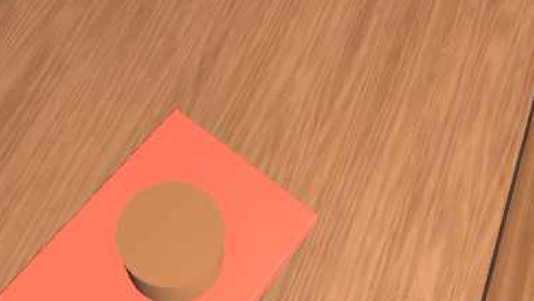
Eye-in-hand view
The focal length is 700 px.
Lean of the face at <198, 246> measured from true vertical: 90°
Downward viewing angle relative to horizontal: 67°
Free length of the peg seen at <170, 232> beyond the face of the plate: 31 millimeters
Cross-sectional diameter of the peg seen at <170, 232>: 36 millimeters
